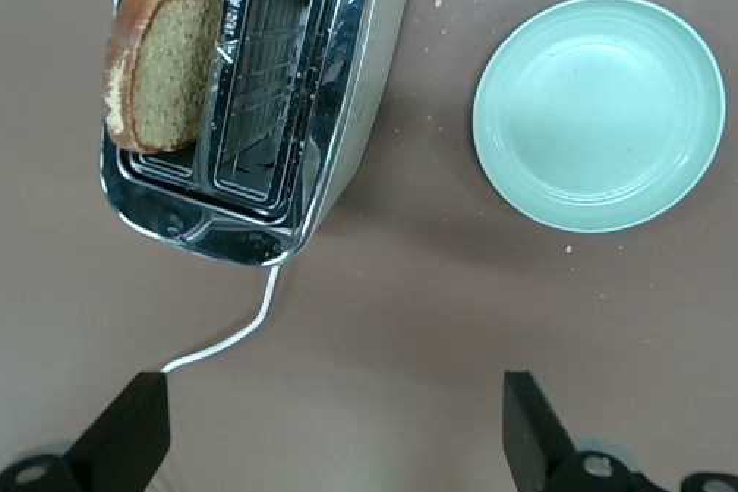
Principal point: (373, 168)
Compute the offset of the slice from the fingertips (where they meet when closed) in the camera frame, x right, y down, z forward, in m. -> -0.104, -0.140, 0.147
